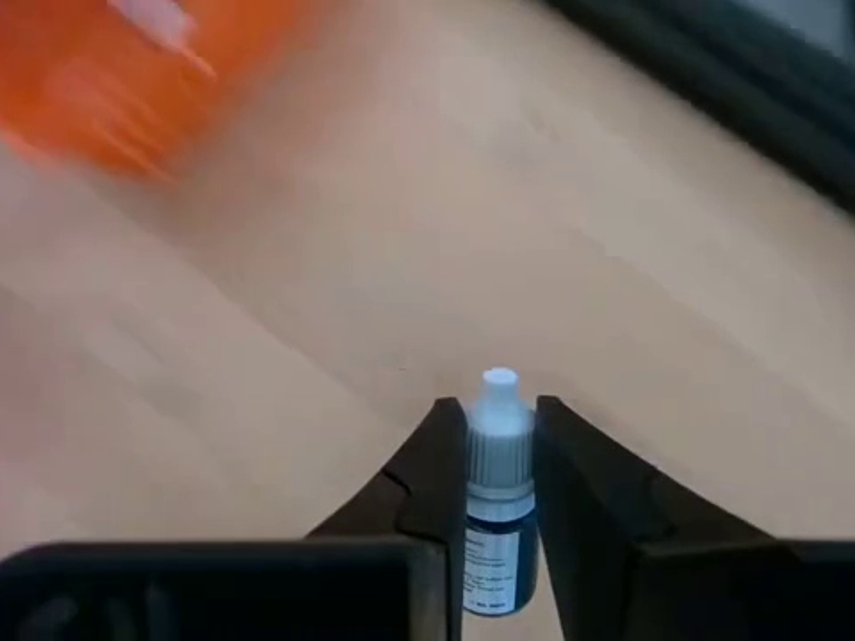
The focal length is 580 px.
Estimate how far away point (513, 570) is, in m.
0.102
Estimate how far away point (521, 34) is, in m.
0.217
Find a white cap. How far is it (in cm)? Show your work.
Pixel: (499, 435)
Opposite edges: (499, 369), (499, 499)
Apparent size = 499 − 369 = 130 px
True size ≈ 2.2 cm
Distance from the camera = focal length × true size ÷ apparent size = 580 × 2.2 ÷ 130 = 9.8 cm
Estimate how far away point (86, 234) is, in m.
0.211
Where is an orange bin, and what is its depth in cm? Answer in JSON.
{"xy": [91, 70], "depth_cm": 21.3}
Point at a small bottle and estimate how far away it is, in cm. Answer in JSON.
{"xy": [499, 581], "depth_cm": 10.2}
